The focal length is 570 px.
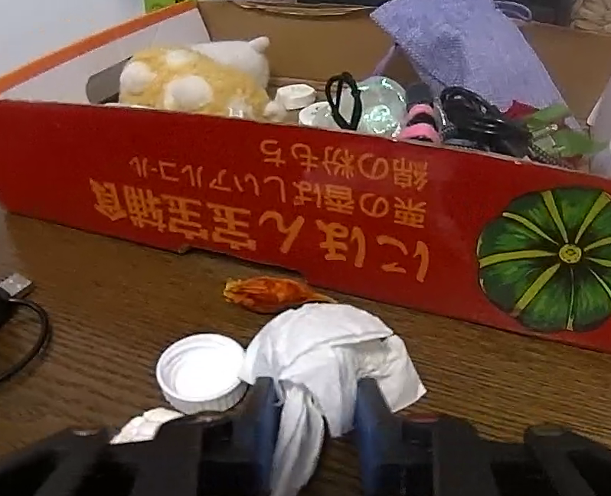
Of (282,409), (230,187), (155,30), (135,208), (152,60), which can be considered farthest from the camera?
(155,30)

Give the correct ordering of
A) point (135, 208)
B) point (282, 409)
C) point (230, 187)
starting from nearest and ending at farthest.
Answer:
point (282, 409) < point (230, 187) < point (135, 208)

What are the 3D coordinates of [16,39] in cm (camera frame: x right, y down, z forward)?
(-55.2, -39.9, 93.5)

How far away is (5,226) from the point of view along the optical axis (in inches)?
11.16

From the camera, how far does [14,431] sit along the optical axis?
17.1cm

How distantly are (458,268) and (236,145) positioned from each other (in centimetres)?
8.9

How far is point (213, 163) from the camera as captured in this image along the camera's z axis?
8.27 inches

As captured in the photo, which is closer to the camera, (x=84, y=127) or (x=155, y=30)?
(x=84, y=127)

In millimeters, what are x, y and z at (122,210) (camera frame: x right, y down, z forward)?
(-82, -17, 248)

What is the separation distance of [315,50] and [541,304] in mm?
290

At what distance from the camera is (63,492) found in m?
0.066

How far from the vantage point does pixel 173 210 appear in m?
0.233

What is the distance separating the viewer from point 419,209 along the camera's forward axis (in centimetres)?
18.6

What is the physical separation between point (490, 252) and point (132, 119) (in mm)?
143

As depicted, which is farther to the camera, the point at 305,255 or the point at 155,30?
the point at 155,30

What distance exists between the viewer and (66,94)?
0.314 metres

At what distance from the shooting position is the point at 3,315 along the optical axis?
0.214 meters

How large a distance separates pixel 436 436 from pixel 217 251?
0.163 meters

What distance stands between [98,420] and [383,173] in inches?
4.93

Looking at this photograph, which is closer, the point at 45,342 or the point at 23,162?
the point at 45,342

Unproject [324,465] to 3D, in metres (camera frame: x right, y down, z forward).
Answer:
(0.005, 0.064, 0.160)

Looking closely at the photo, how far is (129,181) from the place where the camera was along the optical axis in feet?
0.768

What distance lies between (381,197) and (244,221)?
0.193ft
